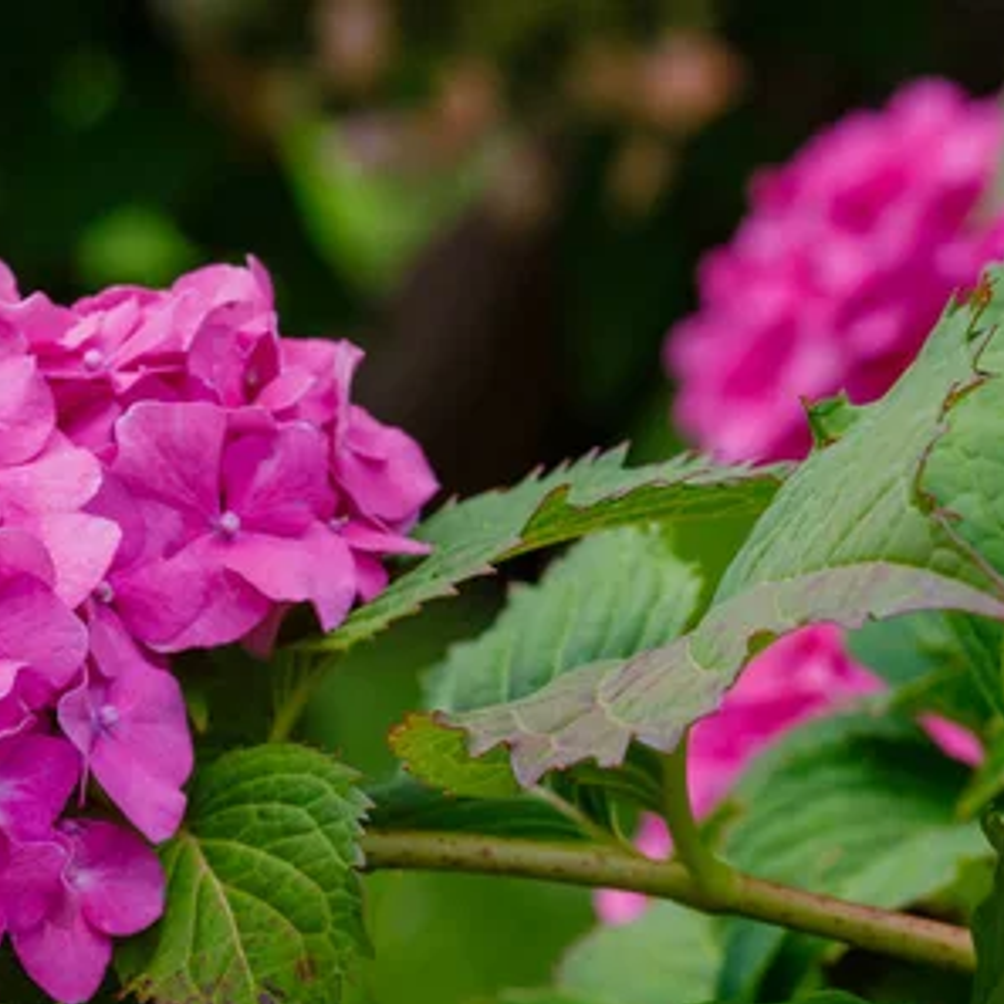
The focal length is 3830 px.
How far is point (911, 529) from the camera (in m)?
0.550
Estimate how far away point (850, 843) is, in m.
0.755
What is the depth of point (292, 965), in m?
0.596
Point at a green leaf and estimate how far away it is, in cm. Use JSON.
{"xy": [779, 583], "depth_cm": 57.2}
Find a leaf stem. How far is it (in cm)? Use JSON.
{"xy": [687, 823], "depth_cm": 63.6}
